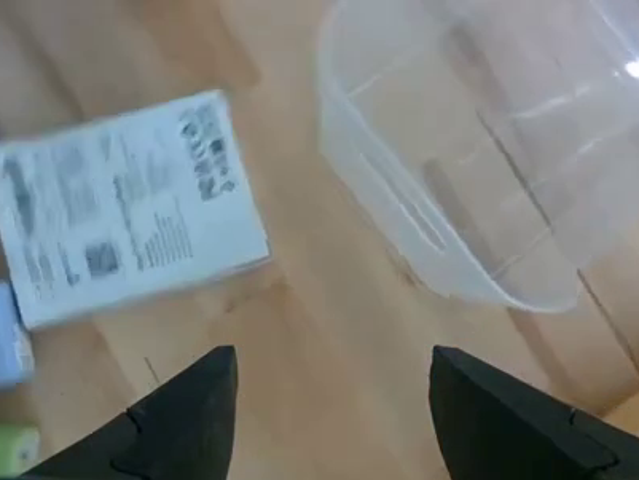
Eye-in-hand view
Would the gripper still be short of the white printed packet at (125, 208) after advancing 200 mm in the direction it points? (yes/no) no
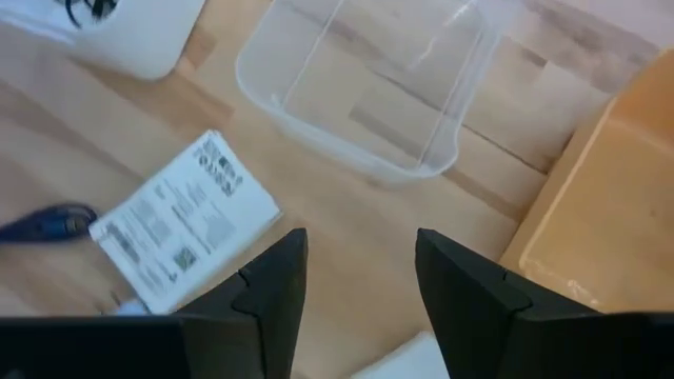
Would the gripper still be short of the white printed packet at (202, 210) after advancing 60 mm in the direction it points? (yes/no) yes
